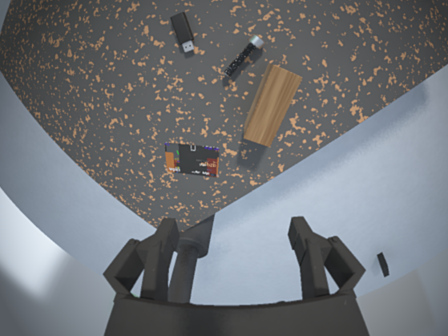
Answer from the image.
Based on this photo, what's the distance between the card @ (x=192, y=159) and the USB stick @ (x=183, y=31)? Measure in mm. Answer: A string stretched from the card @ (x=192, y=159) to the USB stick @ (x=183, y=31) would measure 185 millimetres.
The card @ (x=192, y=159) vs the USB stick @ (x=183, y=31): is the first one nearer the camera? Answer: No.
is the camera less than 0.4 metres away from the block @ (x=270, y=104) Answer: Yes.
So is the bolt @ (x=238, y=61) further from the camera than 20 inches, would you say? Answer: No.
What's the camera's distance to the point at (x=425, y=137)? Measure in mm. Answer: Relative to the camera, the point at (x=425, y=137) sits at a depth of 868 millimetres.
